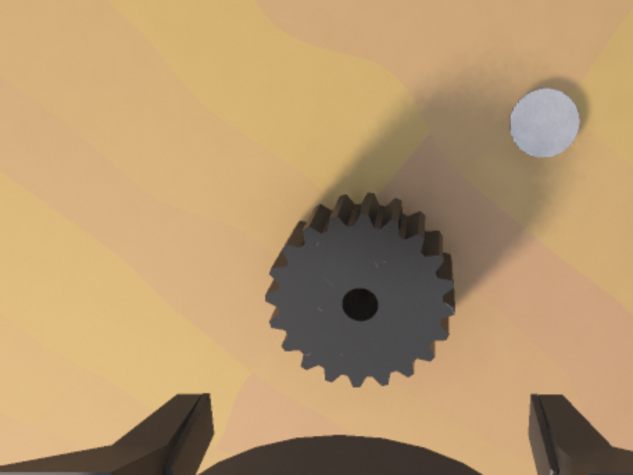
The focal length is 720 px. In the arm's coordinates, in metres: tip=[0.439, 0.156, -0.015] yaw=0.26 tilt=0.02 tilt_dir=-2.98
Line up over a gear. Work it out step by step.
Gear: at (357, 317)
Where the gripper would land: (389, 292)
Error right in the picture ≈ -0.010 m
Error up in the picture ≈ -0.010 m
Picture right, in the arm's axes = (cos(yaw), sin(yaw)) = (cos(0.26), sin(0.26)) = (0.966, 0.257)
Picture up, in the arm's axes = (-sin(yaw), cos(yaw)) = (-0.257, 0.966)
Move = error right * picture right + error up * picture up = -0.010 * (0.966, 0.257) + (-0.010) * (-0.257, 0.966) = (-0.007, -0.012) m
Goal = tip + move = (0.439, 0.156) + (-0.007, -0.012) = (0.432, 0.144) m
Distance to move = sqrt((-0.007)^2 + (-0.012)^2) = 0.014 m
Lined up before moving (within 0.02 m)? 0.014 < 0.02, so yes
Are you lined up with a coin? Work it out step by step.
Coin: at (544, 122)
Where the gripper would land: (389, 292)
Error right in the picture ≈ 0.045 m
Error up in the picture ≈ 0.046 m
Picture right, in the arm's axes = (cos(yaw), sin(yaw)) = (cos(0.26), sin(0.26)) = (0.966, 0.257)
Picture up, in the arm's axes = (-sin(yaw), cos(yaw)) = (-0.257, 0.966)
Move = error right * picture right + error up * picture up = 0.045 * (0.966, 0.257) + 0.046 * (-0.257, 0.966) = (0.032, 0.056) m
Goal = tip + move = (0.439, 0.156) + (0.032, 0.056) = (0.471, 0.212) m
Distance to move = sqrt(0.032^2 + 0.056^2) = 0.064 m
Lined up (within 0.02 m)? 0.064 >= 0.02, so no
